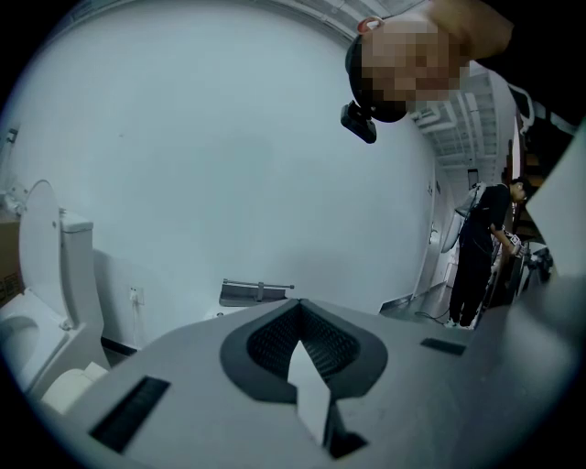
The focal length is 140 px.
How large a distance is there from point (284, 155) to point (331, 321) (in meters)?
0.611

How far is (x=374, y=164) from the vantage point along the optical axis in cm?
79.4

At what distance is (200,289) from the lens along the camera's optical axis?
0.462 metres

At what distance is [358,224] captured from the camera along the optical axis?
0.770 metres

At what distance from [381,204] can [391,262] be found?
1.648 feet

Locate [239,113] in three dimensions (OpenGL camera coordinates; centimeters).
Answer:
(-22.7, 49.3, -43.6)

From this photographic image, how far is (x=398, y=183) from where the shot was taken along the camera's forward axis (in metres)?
0.949

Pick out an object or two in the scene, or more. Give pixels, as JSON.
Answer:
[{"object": "person", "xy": [475, 246]}]

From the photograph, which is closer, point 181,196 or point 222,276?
point 181,196

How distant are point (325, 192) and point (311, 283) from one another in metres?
0.458

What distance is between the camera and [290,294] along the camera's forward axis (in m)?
0.634

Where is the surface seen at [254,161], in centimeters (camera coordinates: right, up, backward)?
(-16.0, 28.2, -49.5)

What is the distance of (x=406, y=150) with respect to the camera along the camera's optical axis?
1.004m

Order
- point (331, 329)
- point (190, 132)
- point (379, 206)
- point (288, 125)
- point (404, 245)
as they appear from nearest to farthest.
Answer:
1. point (331, 329)
2. point (190, 132)
3. point (288, 125)
4. point (379, 206)
5. point (404, 245)

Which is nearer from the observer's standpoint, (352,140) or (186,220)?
(186,220)

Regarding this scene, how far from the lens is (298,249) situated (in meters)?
0.621

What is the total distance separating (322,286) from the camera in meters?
0.706

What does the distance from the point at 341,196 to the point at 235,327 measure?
72.7 cm
